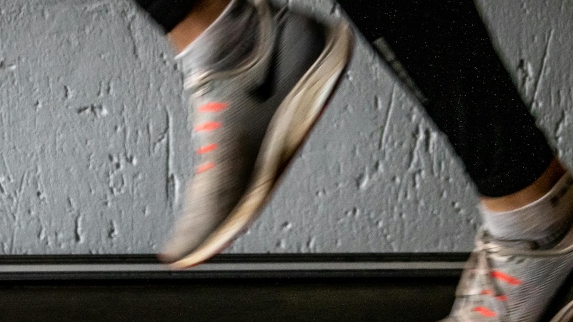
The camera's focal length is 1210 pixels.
The span of the grey running shoe located at (253, 125) from edge to edge is 4.5 inches.
Tip to tip, the grey running shoe located at (253, 125) measures about 9.8 inches.
The ankle sock located at (538, 216) lies at roughly 44.2 inches from the camera.
The estimated depth of the grey running shoe located at (253, 125) from the camera is 41.8 inches.
